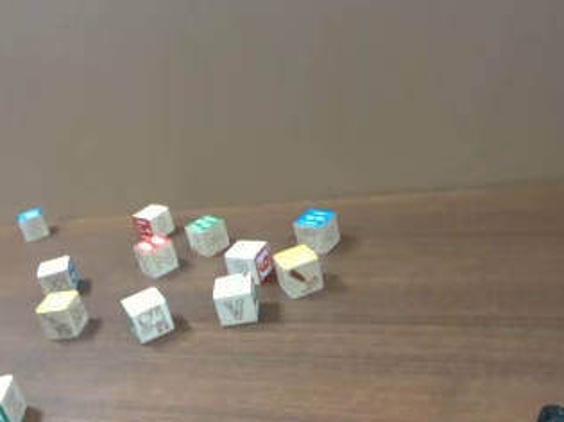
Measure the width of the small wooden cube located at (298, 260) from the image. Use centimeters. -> 3.6 cm
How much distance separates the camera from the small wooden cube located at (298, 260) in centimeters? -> 47.1 cm
